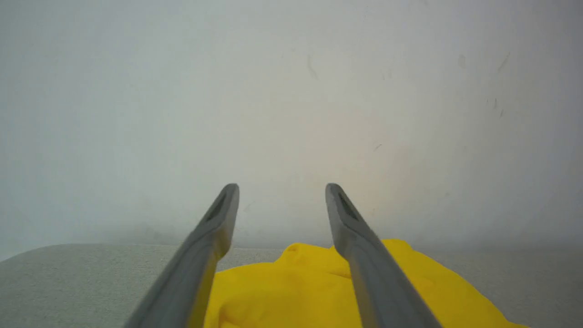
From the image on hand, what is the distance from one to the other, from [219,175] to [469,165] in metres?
0.401

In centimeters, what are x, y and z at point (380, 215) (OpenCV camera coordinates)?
(16.1, 10.1, 40.0)

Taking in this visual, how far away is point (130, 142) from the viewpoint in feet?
1.132

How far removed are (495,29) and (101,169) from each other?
0.603 meters

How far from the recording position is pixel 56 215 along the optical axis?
0.421 meters

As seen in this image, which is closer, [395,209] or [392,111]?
[392,111]

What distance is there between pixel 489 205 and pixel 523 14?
297mm

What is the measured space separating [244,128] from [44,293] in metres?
0.292

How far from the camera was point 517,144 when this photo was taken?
329 millimetres

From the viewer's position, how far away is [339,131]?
12.96 inches

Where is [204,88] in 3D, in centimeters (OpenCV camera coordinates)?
(-11.6, -9.7, 30.5)

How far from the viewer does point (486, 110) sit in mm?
307

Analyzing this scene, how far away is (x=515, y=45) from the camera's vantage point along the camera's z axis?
26.8 cm

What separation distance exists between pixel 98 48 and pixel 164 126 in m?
0.126

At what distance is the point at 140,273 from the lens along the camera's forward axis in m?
0.259

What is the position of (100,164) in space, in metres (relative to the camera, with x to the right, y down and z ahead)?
(-0.313, 0.009, 0.364)

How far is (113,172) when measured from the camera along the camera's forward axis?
1.217 ft

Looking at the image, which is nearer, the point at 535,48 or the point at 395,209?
the point at 535,48

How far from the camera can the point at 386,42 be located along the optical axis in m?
0.273

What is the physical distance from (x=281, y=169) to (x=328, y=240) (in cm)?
17.7

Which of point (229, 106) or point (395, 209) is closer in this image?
point (229, 106)
